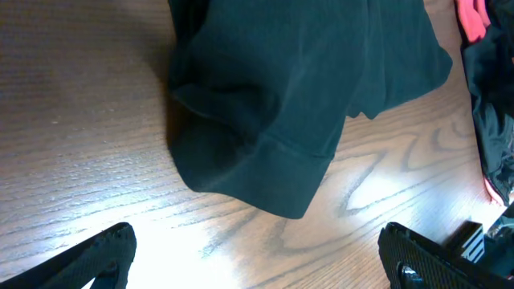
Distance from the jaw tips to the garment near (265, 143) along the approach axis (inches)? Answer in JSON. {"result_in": 3.8}
